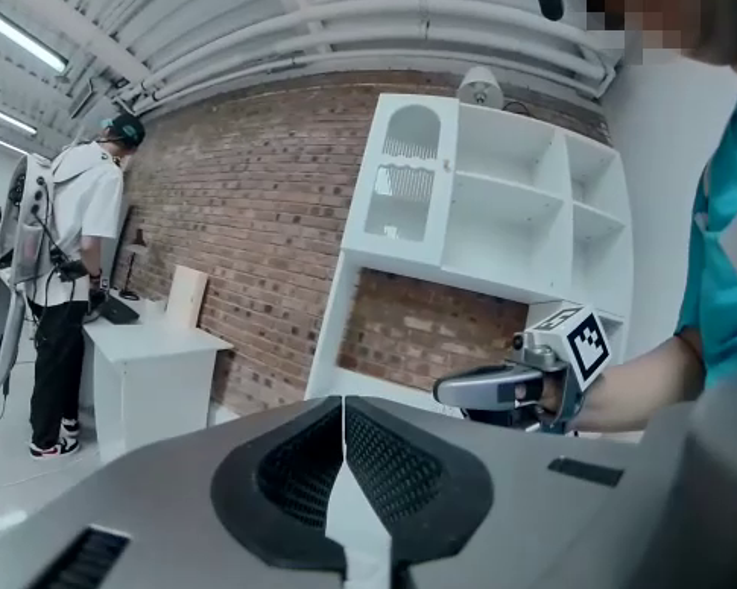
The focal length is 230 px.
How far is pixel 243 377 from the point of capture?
1.063m

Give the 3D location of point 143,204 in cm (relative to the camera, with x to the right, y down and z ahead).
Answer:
(-189.7, -77.4, 134.2)

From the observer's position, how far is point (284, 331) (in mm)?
1047

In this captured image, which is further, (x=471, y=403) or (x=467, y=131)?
(x=467, y=131)

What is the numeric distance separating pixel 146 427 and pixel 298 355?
0.731m

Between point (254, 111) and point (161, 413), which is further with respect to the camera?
point (254, 111)

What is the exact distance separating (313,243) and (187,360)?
2.581ft

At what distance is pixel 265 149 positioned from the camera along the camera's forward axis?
116.2 cm

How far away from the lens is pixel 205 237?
1173 millimetres

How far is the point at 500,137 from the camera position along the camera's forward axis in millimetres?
775

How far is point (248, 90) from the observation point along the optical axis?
126.5 cm

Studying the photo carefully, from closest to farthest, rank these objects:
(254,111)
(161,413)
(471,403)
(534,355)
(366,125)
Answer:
(471,403) < (534,355) < (161,413) < (366,125) < (254,111)

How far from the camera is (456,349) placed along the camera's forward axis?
928mm

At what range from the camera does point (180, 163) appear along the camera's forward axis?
4.261ft

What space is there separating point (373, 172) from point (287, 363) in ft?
2.957

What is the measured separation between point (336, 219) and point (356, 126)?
568 mm

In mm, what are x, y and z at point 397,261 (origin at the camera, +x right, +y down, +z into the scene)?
(90, -101, 710)

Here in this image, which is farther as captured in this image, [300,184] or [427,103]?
[300,184]

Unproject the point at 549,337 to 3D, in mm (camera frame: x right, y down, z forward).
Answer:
(186, 45, 207)

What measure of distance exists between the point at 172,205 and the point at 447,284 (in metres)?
1.873

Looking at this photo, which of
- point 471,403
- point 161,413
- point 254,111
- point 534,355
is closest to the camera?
point 471,403

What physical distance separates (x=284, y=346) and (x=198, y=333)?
1.695 feet

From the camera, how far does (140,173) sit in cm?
140.6
